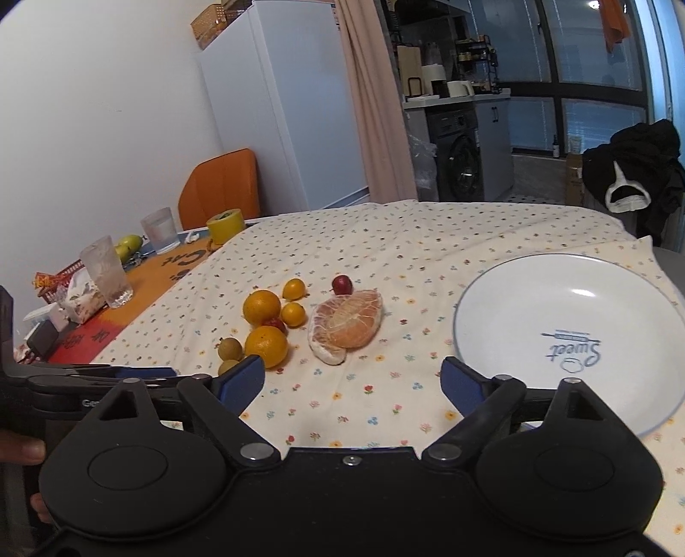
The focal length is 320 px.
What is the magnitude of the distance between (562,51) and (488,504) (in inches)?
114.65

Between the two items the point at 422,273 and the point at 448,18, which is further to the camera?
the point at 448,18

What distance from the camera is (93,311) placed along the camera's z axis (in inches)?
19.34

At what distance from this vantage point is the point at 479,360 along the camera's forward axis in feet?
0.701

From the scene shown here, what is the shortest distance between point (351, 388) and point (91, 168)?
4.572 feet

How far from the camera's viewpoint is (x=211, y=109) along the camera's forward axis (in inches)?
48.90

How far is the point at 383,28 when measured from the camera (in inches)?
42.16

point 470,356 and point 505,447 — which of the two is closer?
point 505,447

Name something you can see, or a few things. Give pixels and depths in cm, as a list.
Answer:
- white plate (514,300): 26.4 cm
- floral tablecloth (385,266): 39.5 cm

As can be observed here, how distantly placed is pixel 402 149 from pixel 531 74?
1.808m

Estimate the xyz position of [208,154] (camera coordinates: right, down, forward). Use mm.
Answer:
(-675, -604, 1306)

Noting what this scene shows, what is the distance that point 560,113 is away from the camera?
1916 millimetres

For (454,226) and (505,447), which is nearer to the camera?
(505,447)

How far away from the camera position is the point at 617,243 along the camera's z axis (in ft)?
0.964

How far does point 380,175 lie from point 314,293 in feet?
3.450

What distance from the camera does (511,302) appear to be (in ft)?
0.862

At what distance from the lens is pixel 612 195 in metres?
0.804

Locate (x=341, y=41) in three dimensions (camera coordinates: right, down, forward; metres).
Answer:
(-0.044, -0.983, 1.029)
